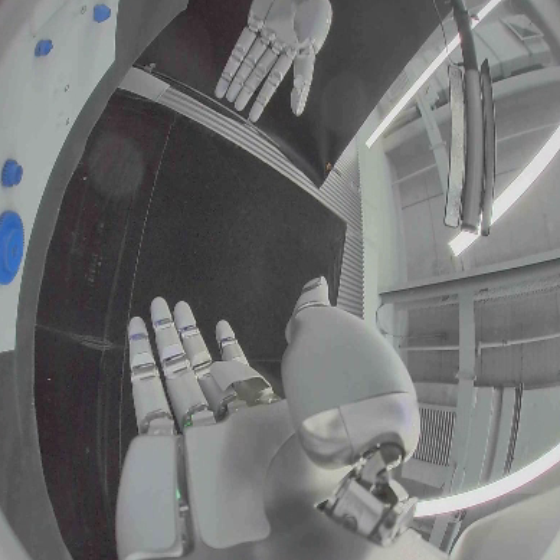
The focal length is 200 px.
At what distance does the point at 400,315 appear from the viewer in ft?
6.62

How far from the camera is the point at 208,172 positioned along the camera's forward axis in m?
0.76

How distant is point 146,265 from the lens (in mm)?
630

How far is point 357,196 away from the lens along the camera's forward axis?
1762 mm

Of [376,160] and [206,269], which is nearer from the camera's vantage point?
[206,269]

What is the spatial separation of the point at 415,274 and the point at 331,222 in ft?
5.58

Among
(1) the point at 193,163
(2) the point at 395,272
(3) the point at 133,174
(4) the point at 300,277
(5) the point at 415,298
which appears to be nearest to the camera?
(3) the point at 133,174

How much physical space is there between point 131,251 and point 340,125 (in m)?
1.22

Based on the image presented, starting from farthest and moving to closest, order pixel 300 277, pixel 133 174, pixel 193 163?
pixel 300 277, pixel 193 163, pixel 133 174

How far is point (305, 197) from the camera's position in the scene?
1116 millimetres

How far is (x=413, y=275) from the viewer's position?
2.17 metres

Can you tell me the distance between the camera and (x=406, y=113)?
2.40m

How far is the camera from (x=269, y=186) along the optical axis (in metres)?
0.96

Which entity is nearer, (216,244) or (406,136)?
(216,244)

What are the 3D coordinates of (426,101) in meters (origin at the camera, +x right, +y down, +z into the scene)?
(2.054, -2.053, 1.834)

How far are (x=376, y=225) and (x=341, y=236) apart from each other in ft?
2.94

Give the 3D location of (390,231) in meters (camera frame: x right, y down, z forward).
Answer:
(1.388, -0.502, 2.182)

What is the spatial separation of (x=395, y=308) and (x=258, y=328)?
1681mm

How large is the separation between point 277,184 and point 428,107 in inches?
104.73

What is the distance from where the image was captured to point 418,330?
80.56 inches

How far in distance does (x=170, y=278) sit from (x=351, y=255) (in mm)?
1357

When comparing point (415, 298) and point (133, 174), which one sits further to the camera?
point (415, 298)

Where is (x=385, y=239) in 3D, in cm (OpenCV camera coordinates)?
(120.8, -38.0, 203.3)
